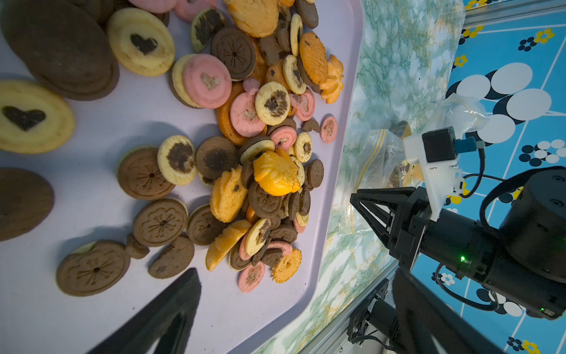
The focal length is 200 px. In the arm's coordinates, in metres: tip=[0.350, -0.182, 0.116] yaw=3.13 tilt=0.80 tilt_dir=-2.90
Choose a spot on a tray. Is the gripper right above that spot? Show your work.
Tray: pixel (136, 108)
Going straight down, the gripper lands at: (221, 218)
Error right in the image ≈ -0.033 m
Error up in the image ≈ 0.073 m
Image right, in the arm's axes = (cos(yaw), sin(yaw)) = (cos(3.13), sin(3.13)) = (-1.000, 0.012)
Image up, in the arm's axes = (-sin(yaw), cos(yaw)) = (-0.012, -1.000)
Move = error right × image right + error up × image up = -0.033 × (-1.000, 0.012) + 0.073 × (-0.012, -1.000) = (0.032, -0.073) m
New position = tip + move = (0.350, -0.182) + (0.032, -0.073) = (0.382, -0.255) m
Distance to move = √(0.032² + (-0.073)²) = 0.080 m
Lined up (within 0.02 m)? 0.080 ≥ 0.02, so no
